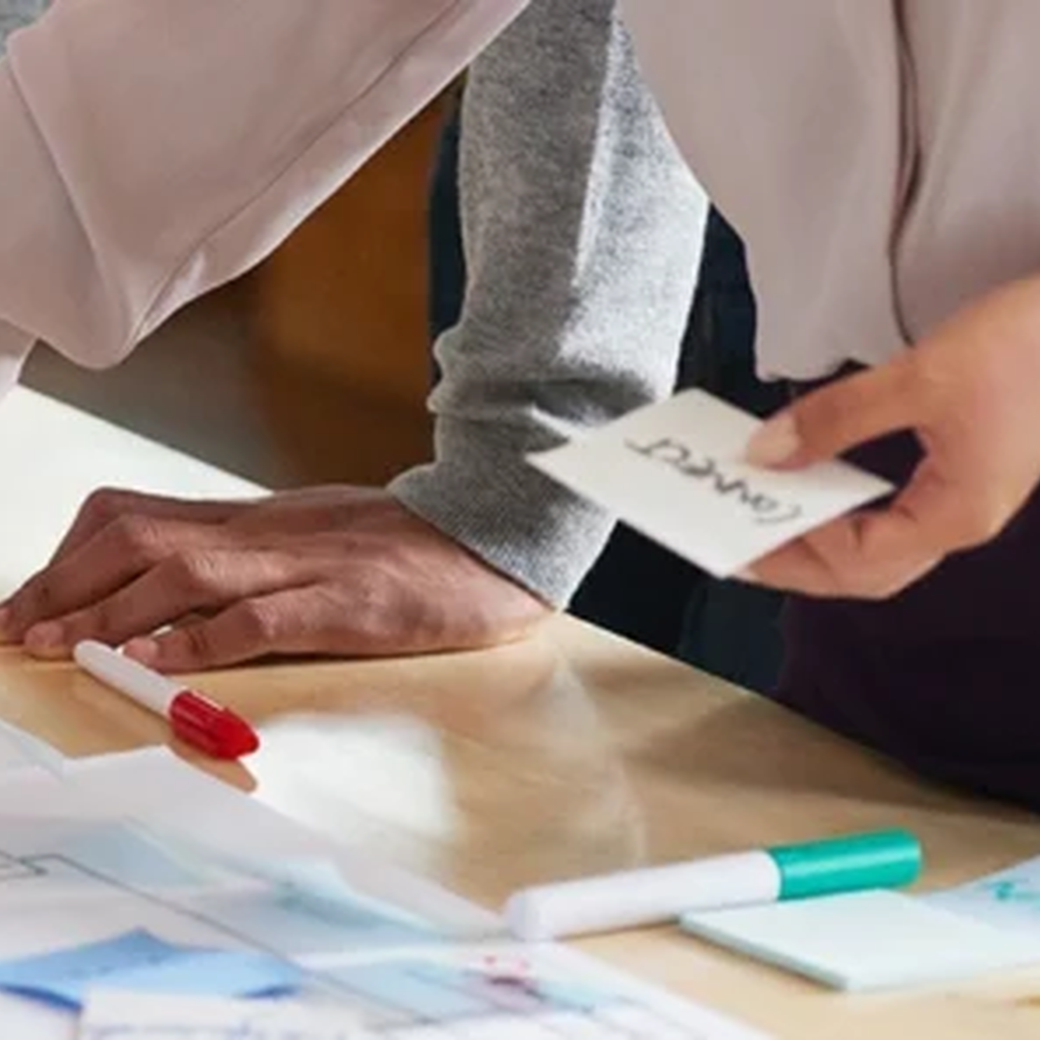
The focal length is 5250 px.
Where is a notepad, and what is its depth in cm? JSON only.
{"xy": [866, 940], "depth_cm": 167.9}
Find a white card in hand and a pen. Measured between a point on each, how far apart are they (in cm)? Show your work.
White card in hand: at (705, 481), depth ≈ 162.5 cm
Pen: at (716, 884), depth ≈ 170.0 cm
Offset in the image plane ≈ 13.0 cm
Depth offset = 170.0 - 162.5 = 7.5 cm
Straight-line distance = √(offset in the image plane² + depth offset²) = √(13.0² + 7.5²) = 15.0 cm
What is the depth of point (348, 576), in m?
2.01
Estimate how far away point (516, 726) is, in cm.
192.2
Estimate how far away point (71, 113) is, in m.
2.00
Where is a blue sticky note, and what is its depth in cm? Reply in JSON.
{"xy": [138, 971], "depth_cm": 161.8}
